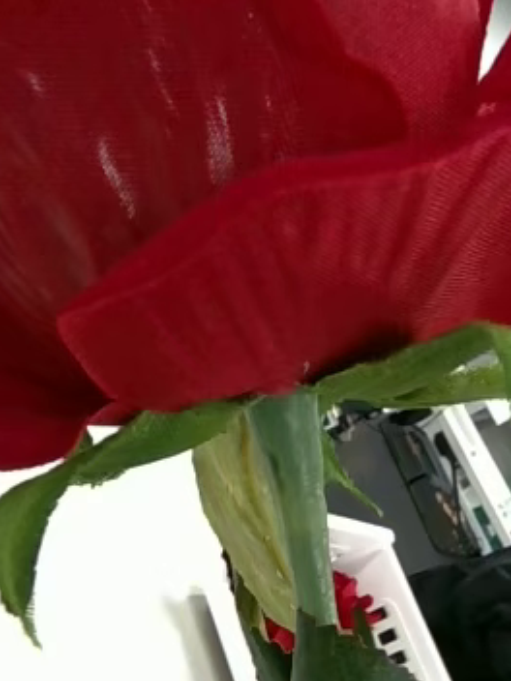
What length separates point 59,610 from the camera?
509 millimetres

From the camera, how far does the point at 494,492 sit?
3037mm

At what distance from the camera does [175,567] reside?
657 mm

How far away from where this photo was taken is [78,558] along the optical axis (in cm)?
55.4

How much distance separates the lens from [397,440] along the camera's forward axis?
533.6cm

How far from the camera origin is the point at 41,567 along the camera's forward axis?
1.694 ft

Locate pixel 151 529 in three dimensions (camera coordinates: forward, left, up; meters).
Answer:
(0.659, 0.090, -0.165)

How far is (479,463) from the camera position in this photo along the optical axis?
308.2cm

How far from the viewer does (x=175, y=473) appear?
751mm

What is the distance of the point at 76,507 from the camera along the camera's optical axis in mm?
587
